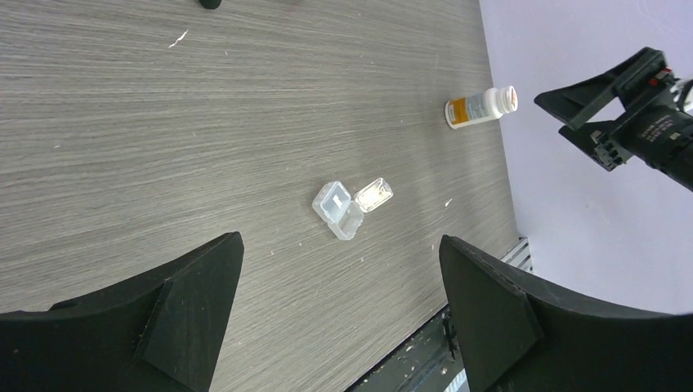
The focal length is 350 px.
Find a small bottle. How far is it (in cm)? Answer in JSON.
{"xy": [480, 108], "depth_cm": 56.3}
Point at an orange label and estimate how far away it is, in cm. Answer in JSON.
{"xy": [458, 104], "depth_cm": 59.0}
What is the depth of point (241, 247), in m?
0.15
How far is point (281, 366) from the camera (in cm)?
33.4
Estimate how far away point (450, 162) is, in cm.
60.4
